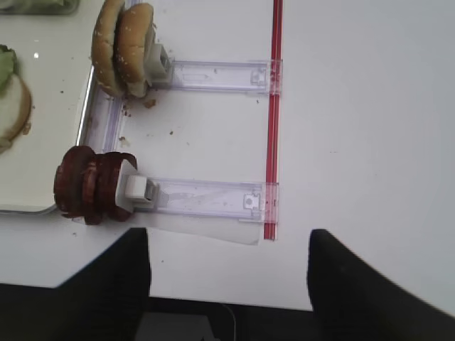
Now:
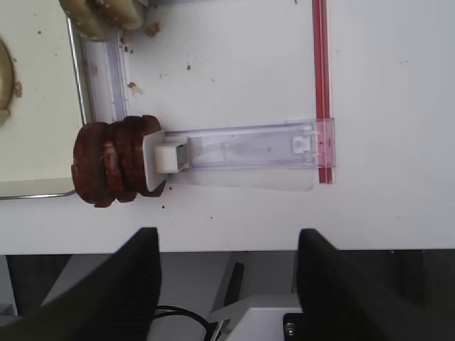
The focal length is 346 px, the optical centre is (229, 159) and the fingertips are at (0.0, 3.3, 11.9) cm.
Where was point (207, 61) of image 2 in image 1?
[186, 130]
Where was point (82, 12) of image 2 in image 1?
[107, 64]
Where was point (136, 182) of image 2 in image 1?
[105, 197]
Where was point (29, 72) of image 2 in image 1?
[42, 119]
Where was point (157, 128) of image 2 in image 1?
[134, 165]
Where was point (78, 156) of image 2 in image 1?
[66, 160]
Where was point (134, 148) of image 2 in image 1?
[112, 169]
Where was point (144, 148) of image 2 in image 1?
[121, 171]
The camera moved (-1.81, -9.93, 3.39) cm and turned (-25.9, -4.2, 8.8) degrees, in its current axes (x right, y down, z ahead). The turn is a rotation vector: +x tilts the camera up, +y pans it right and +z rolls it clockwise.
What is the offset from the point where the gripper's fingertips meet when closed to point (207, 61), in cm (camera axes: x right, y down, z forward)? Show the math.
In image 1: (186, 130)
Lens distortion: small
With the camera's turn undone = (186, 130) rotated by (25.9, 4.2, -8.8) degrees = (189, -38)
Disparity in y = -38 − 61 = -99 px
Pixels from centre = -38 − 159 = -197 px
Depth = (focal length × move down − pixels from centre × move ahead) ÷ disparity = (346 × (-9.93) − (-197) × 3.39) ÷ (-99) = (-3435.78 − (-667.83)) ÷ (-99) = -2767.95 ÷ (-99) = 28.0 cm
Right of the camera = (x − centre x) × depth ÷ focal length = (207 − 229) × 28.0 ÷ 346 = -1.8 cm
Down from the camera = (y − centre y) × depth ÷ focal length = (61 − 159) × 28.0 ÷ 346 = -7.9 cm
Offset = (right, down, depth) − fingertips = (-1.8, -7.9, 28.0) − (0.0, 3.3, 11.9) = (-1.8, -11.2, 16.1) cm
Would the fingertips close on that exact spot? no
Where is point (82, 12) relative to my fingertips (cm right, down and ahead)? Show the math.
In image 1: (107, 64)
Lens distortion: small
With the camera's turn undone = (107, 64) rotated by (25.9, 4.2, -8.8) degrees = (78, -111)
Disparity in y = -111 − 12 = -123 px
Pixels from centre = -111 − 159 = -270 px
Depth = (focal length × move down − pixels from centre × move ahead) ÷ disparity = (346 × (-9.93) − (-270) × 3.39) ÷ (-123) = (-3435.78 − (-915.3)) ÷ (-123) = -2520.48 ÷ (-123) = 20.5 cm
Right of the camera ≈ -8.6 cm
Down from the camera ≈ -8.6 cm
Offset = (right, down, depth) − fingertips = (-8.6, -8.6, 20.5) − (0.0, 3.3, 11.9) = (-8.6, -11.9, 8.6) cm
Would the fingertips close on that exact spot? no
